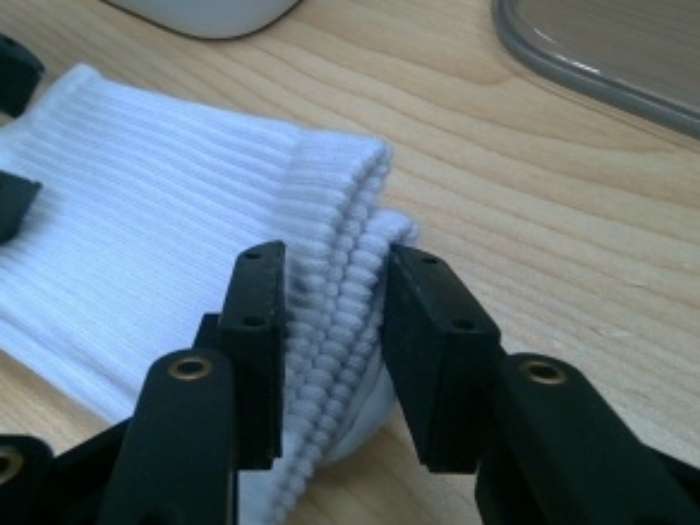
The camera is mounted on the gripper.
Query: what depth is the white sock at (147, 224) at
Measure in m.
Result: 0.131 m, roughly.
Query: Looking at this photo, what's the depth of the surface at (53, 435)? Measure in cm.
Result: Close to 10.2 cm.
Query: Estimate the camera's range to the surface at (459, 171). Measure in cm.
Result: Somewhere near 15.5 cm.
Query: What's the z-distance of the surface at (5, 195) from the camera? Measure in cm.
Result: It's 11.8 cm away.
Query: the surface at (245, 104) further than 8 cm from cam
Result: Yep
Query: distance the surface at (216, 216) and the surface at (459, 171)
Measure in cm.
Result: Looks like 7.1 cm.
